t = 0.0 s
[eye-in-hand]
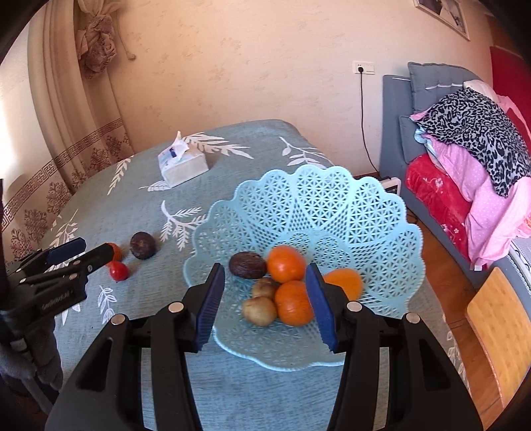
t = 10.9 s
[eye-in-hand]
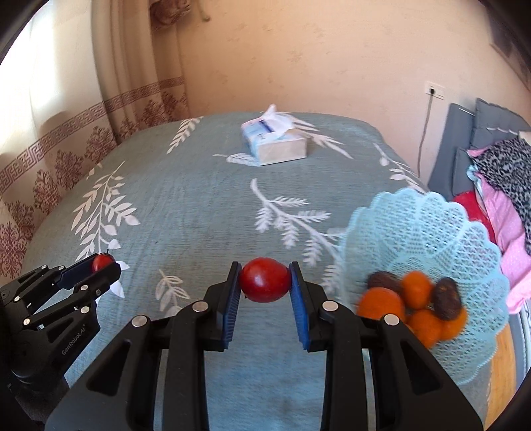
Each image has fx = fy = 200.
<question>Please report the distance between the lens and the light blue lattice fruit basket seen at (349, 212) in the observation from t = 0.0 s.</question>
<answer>22.0 centimetres</answer>
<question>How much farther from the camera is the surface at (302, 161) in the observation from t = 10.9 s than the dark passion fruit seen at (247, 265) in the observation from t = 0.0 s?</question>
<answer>17.1 centimetres</answer>
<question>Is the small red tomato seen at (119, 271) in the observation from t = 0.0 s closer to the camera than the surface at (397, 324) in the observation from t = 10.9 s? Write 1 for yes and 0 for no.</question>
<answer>0</answer>
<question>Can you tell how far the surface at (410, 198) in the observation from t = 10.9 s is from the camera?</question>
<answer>19.5 centimetres</answer>
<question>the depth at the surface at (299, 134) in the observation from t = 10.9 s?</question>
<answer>34.3 centimetres</answer>
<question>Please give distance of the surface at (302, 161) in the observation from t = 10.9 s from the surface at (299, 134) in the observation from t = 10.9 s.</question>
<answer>5.1 centimetres</answer>
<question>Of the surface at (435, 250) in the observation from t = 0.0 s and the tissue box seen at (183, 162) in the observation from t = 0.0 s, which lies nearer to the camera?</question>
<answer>The tissue box seen at (183, 162) in the observation from t = 0.0 s</answer>
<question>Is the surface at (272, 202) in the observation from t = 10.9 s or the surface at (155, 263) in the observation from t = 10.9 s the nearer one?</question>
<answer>The surface at (155, 263) in the observation from t = 10.9 s</answer>
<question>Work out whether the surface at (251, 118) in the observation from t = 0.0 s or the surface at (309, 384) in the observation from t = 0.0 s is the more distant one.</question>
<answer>The surface at (251, 118) in the observation from t = 0.0 s</answer>
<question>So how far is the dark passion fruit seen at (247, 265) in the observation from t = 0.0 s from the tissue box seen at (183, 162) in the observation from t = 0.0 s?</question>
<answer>27.9 centimetres</answer>
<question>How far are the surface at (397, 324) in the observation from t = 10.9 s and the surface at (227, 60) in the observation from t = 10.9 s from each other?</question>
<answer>119.4 centimetres</answer>
